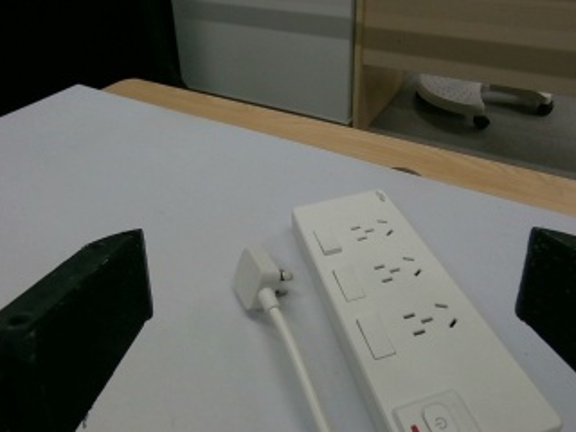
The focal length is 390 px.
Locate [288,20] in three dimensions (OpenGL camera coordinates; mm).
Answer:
(4, 740, -1475)

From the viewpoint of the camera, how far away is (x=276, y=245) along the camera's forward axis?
338 millimetres

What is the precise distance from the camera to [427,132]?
1.68 meters

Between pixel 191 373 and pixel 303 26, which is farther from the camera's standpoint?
pixel 303 26

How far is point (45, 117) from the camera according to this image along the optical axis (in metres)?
0.56

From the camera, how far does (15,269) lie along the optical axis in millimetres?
334

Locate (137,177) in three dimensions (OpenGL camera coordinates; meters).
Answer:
(-0.165, 0.043, -0.434)

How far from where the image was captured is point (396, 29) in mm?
1357

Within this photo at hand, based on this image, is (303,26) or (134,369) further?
(303,26)

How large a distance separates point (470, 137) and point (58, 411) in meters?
1.81

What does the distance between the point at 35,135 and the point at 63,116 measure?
6.0 cm

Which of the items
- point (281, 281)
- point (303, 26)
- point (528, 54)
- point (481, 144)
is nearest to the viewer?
point (281, 281)

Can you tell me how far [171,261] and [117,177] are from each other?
16.1cm

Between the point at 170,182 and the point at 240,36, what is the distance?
1.39m

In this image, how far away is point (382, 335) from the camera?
9.35 inches

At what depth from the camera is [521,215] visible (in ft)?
1.15

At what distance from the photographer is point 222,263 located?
0.33 metres

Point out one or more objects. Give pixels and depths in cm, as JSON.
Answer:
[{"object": "strip", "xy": [407, 315], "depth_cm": 24.7}]
